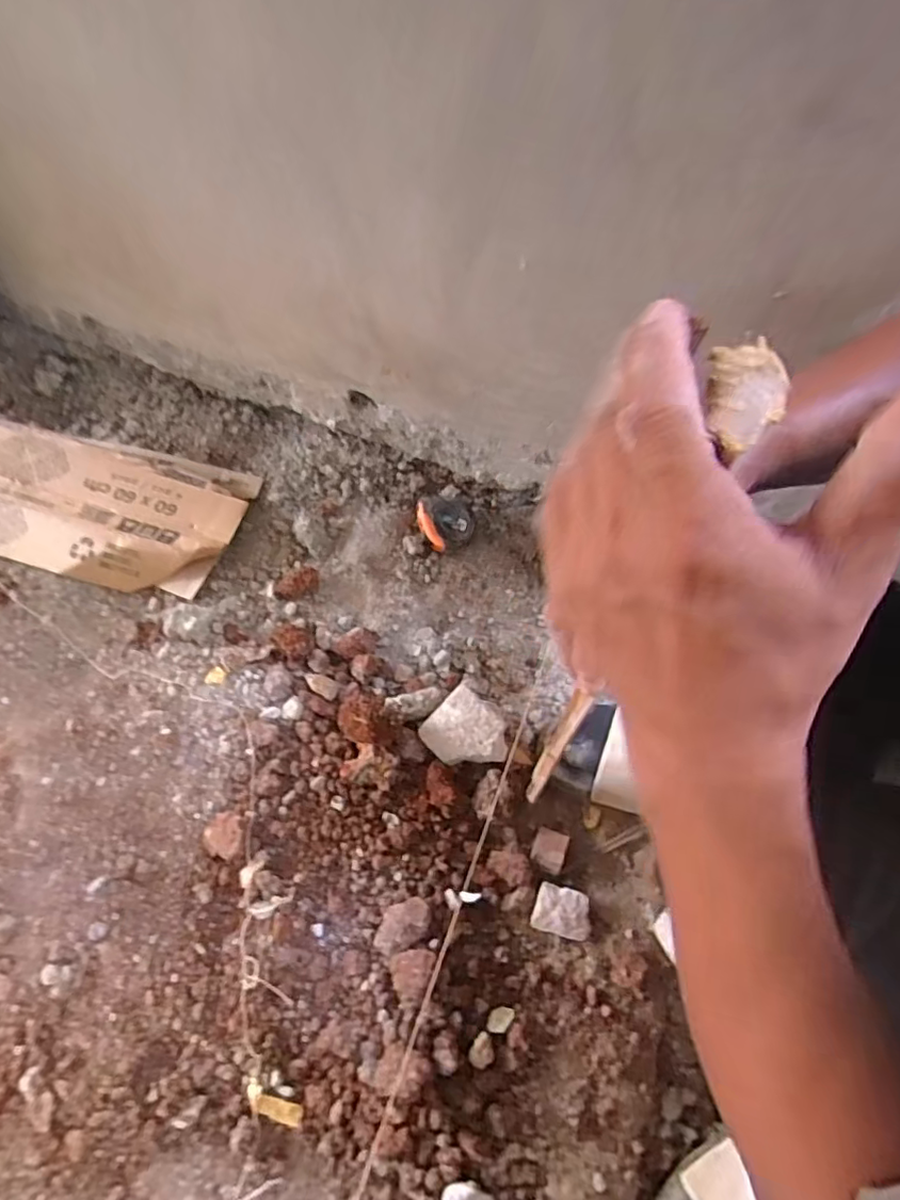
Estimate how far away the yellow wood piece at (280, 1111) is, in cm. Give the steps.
Endpoints: (251, 1101), (303, 1119)
Physical size ≈ 4.5 cm
Size in the image = sqrt((303 - 251)^2 + (1119 - 1101)^2) = 55 px
Focal length ≈ 590 px
Depth = focal length * physical size / size in the image = 590 * 4.5 / 55 = 48.3 cm
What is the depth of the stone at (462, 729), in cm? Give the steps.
Endpoints: (441, 702), (503, 761)
Physical size ≈ 9.2 cm
Size in the image = sqrt((503 - 441)^2 + (761 - 702)^2) = 86 px
Depth = focal length * physical size / size in the image = 590 * 9.2 / 86 = 63.1 cm
